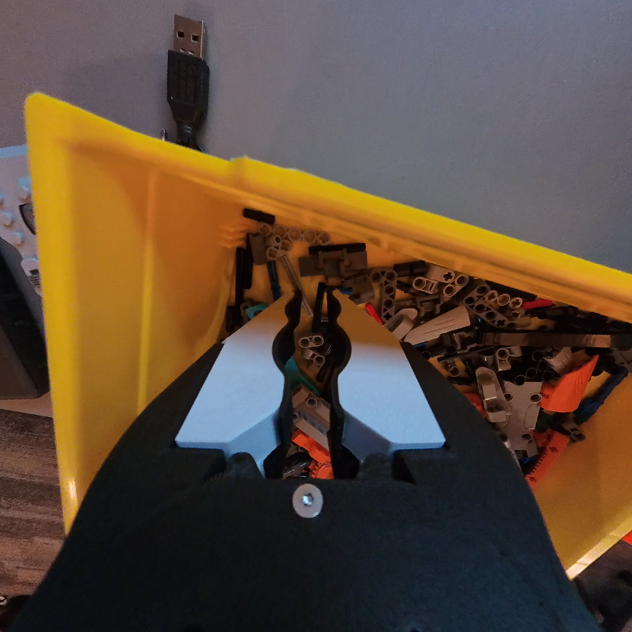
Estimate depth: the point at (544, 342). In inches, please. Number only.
6.0
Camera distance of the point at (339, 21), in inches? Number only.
4.5
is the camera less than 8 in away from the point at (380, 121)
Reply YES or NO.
YES
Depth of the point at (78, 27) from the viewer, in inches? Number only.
4.5
